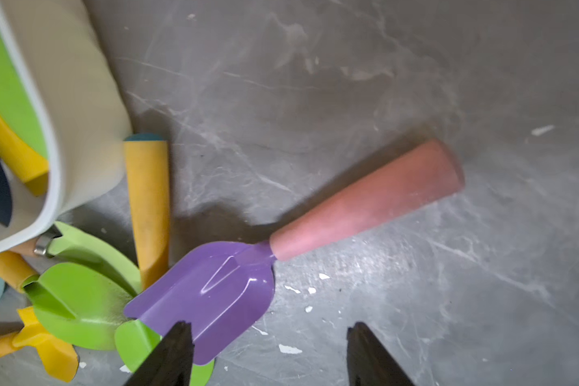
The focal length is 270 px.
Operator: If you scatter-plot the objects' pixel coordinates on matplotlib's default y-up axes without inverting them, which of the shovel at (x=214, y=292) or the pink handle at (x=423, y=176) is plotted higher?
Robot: The shovel.
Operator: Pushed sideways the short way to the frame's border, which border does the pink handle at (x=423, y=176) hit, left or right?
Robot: Right.
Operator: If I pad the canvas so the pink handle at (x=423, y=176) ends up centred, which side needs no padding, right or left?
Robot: Left.
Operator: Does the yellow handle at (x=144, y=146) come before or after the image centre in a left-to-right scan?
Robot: Before.
